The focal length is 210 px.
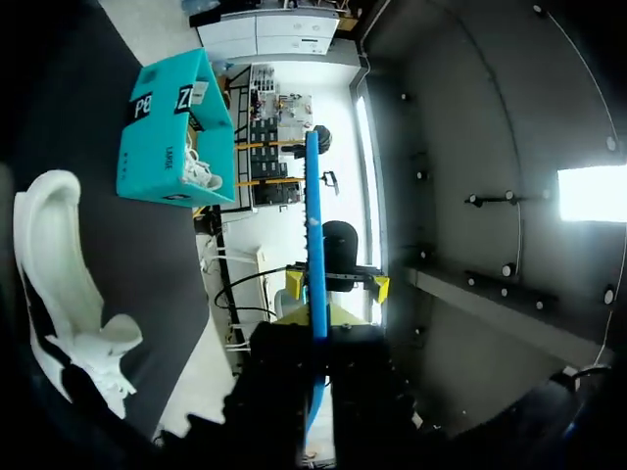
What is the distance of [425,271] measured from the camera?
9.300ft

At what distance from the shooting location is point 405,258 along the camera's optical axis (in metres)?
3.348

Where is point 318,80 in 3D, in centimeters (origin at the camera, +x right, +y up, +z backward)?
(-3.5, 275.3, -313.8)

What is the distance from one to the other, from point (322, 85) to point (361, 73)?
76.7 centimetres

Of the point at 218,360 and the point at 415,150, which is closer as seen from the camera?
the point at 218,360

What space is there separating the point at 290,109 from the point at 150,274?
3532 millimetres

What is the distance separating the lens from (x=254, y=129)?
255.8 centimetres

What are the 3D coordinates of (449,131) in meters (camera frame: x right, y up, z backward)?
(1.844, 1.387, -2.305)

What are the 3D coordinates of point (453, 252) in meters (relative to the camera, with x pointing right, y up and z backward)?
(1.944, -0.354, -2.571)

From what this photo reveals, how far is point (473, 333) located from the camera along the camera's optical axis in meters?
2.052

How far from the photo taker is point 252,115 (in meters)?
2.587

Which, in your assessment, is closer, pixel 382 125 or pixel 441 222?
pixel 441 222

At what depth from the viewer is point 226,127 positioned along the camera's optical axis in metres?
0.605

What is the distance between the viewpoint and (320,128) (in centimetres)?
239.1

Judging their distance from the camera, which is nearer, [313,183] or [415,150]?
[313,183]

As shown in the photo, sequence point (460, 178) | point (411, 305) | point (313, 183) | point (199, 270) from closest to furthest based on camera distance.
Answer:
point (313, 183) → point (199, 270) → point (460, 178) → point (411, 305)

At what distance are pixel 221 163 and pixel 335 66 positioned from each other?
3341 mm

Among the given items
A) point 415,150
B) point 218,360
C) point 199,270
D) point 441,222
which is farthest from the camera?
point 415,150

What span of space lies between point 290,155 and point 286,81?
1712mm

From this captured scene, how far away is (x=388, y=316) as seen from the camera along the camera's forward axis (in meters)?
3.379

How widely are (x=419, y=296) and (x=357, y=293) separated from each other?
1.192 metres

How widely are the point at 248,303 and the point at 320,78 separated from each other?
4.249 m

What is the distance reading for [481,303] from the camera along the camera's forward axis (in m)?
1.635
